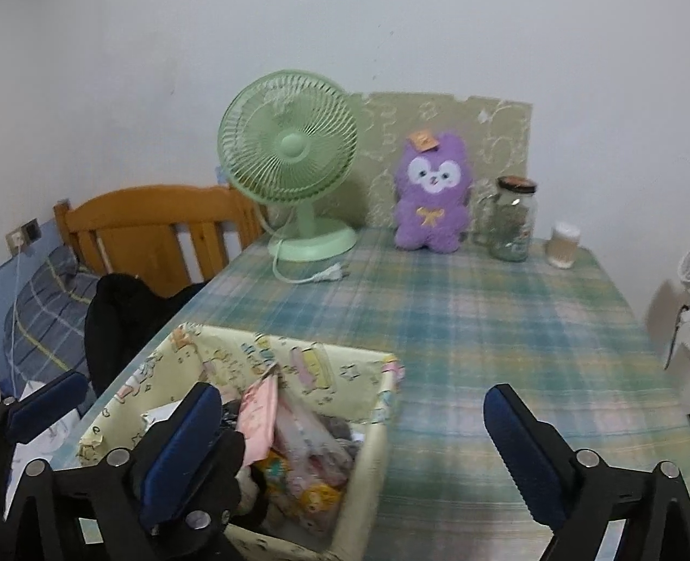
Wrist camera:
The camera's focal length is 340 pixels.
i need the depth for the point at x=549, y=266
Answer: 52.1 centimetres
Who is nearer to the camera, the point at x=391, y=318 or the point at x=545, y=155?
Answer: the point at x=391, y=318
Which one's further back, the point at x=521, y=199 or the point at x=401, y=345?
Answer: the point at x=521, y=199
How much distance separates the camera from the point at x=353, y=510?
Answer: 13.7 centimetres
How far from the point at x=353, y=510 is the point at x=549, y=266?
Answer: 54.7 centimetres
